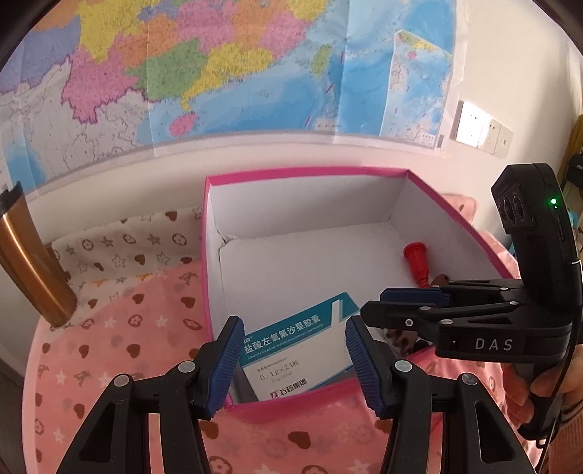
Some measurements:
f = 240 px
closer: pixel (350, 112) or pixel (477, 364):
Pixel (477, 364)
excess range of pixel (284, 362) relative to pixel (241, 405):
7.2 centimeters
closer to viewer pixel (207, 361) vs pixel (473, 271):
Pixel (207, 361)
3D dist pixel (188, 115) to pixel (284, 362):
28.8 centimeters
pixel (473, 271) ↔ pixel (241, 405) distance:
28.8 centimeters
depth to pixel (188, 115):
24.3 centimeters
pixel (207, 361) ↔ pixel (350, 112) distance:
32.9 centimeters
